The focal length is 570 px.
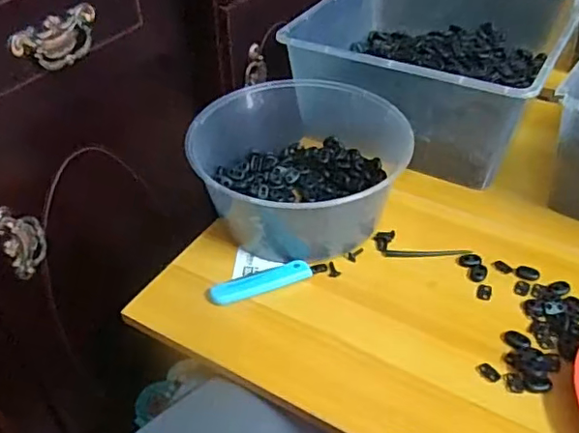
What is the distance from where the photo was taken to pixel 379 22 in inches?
34.72

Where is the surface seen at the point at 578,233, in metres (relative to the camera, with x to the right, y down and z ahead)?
(0.317, 0.019, 0.622)

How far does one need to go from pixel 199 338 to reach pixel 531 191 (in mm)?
423

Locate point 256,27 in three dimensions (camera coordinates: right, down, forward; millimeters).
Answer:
(-42, -238, 713)

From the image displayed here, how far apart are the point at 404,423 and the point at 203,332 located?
0.192 metres

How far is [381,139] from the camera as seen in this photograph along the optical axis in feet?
2.125

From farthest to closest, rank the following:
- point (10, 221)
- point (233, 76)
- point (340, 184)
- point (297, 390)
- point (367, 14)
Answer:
point (367, 14), point (233, 76), point (340, 184), point (10, 221), point (297, 390)

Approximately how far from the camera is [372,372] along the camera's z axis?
497mm

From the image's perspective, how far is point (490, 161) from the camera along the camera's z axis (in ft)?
2.116

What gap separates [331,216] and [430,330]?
0.146 metres

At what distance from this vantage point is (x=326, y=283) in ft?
1.844

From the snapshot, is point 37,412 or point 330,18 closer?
point 37,412

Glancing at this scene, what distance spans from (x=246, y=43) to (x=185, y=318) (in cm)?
36.4

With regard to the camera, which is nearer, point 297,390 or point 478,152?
point 297,390

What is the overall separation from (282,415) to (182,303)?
0.460ft

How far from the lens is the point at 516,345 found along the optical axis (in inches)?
19.54

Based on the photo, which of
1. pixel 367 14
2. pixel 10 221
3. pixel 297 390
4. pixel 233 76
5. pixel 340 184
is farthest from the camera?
pixel 367 14

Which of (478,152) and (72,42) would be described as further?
(478,152)

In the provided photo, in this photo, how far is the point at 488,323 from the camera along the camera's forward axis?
0.518 metres

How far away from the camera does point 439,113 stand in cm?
67.2

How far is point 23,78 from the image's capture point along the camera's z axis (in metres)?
0.513

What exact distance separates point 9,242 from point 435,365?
0.424 meters

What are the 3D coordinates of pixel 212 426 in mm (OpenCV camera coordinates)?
(-65, 179, 481)
